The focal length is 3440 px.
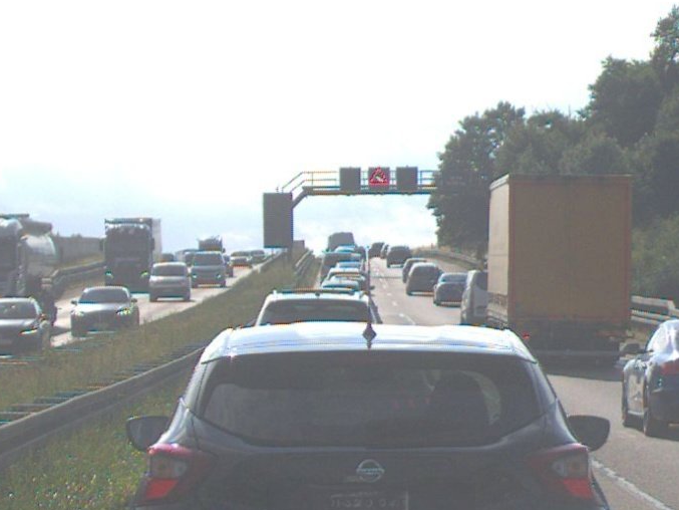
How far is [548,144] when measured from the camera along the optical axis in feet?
232

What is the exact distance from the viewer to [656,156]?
231 ft

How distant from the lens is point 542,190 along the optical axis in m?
70.1

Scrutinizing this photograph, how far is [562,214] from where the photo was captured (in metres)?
70.6

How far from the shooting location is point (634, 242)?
70614mm

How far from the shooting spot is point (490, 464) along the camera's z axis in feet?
37.8

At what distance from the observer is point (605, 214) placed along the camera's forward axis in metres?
70.6

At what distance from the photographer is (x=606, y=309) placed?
231 feet

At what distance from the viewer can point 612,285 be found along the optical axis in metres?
70.6
